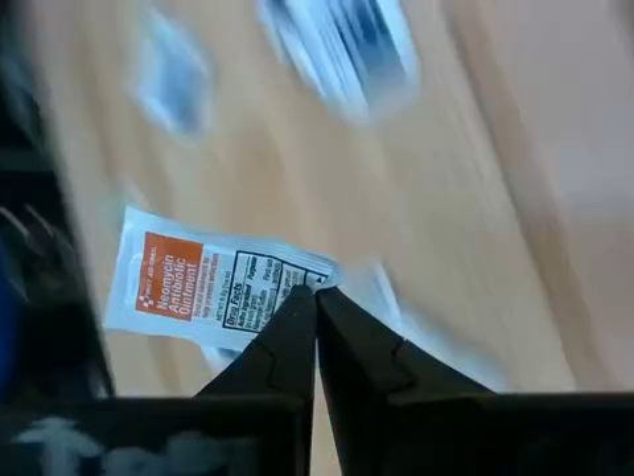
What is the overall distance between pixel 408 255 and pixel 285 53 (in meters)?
0.111

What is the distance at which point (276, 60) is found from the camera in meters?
0.210

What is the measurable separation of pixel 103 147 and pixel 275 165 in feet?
0.559

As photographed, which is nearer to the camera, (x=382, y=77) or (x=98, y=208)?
(x=382, y=77)

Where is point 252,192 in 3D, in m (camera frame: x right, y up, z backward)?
(-0.036, 0.025, -0.237)

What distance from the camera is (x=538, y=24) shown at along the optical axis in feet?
0.486

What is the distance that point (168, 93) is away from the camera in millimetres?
255

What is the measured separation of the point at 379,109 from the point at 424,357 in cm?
13.7

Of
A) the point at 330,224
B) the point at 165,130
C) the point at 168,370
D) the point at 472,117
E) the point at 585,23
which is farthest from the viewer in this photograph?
the point at 168,370

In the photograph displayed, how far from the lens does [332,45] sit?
0.614 feet

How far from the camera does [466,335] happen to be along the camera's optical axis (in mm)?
185

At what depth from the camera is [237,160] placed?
0.784ft

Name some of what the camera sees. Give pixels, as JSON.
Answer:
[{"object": "orange panel", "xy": [169, 277]}]

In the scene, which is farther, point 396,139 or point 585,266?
point 396,139

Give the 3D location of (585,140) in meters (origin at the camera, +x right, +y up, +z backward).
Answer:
(0.088, 0.032, -0.148)

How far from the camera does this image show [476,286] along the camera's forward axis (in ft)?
0.585

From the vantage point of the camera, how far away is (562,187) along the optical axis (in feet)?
0.507

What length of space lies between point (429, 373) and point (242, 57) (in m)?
0.202
